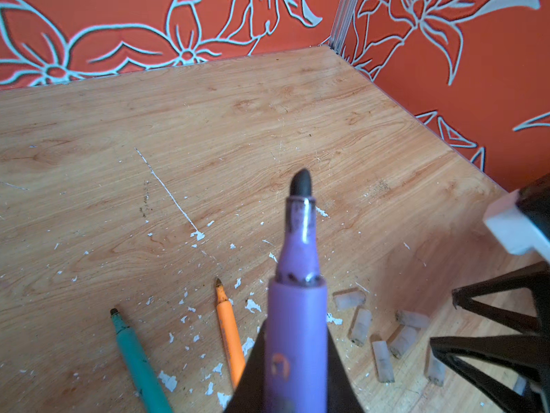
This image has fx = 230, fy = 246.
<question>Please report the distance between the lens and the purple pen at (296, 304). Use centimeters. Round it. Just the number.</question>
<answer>5</answer>
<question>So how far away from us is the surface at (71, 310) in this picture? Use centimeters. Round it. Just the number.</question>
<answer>25</answer>
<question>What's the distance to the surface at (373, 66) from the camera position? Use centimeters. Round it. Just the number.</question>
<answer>65</answer>
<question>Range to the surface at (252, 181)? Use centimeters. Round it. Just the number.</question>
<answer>36</answer>
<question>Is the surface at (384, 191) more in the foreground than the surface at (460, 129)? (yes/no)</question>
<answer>Yes.</answer>
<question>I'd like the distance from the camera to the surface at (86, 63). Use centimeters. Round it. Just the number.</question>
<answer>44</answer>
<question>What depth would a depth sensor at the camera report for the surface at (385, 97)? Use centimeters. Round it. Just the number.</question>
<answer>56</answer>
